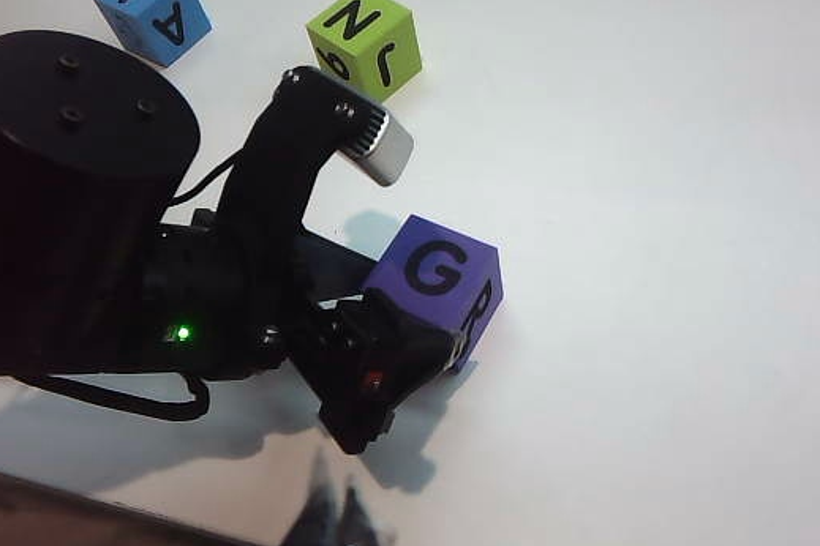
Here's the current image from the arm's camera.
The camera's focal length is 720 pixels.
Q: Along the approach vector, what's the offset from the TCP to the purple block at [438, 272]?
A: 8.8 in.
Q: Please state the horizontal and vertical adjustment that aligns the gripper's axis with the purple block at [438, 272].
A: Right: 0.8 in / down: 4.8 in.
